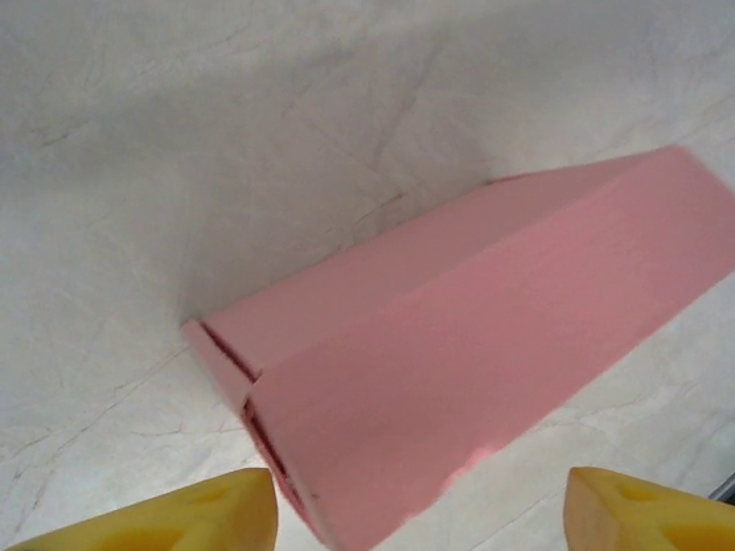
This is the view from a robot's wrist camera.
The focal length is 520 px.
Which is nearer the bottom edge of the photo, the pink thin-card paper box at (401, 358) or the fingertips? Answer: The fingertips are closer to the bottom edge than the pink thin-card paper box at (401, 358).
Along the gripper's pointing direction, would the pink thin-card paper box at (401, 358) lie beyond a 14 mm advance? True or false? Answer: True
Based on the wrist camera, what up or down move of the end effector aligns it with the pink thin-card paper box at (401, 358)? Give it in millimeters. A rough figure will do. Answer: Nudge it 12 mm up.
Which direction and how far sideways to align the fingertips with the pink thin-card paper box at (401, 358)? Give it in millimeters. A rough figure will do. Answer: For the pink thin-card paper box at (401, 358): 4 mm left.
